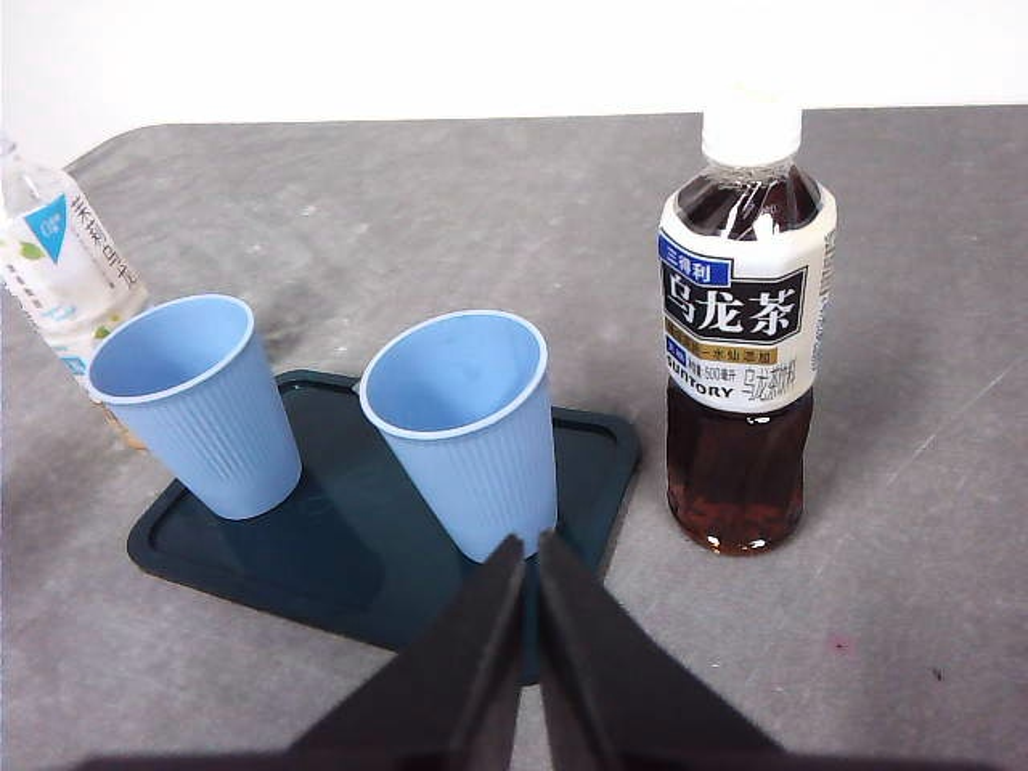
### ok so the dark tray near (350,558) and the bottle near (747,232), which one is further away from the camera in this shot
dark tray

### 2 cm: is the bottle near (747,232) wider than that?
Yes

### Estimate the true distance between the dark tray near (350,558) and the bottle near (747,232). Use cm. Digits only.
26

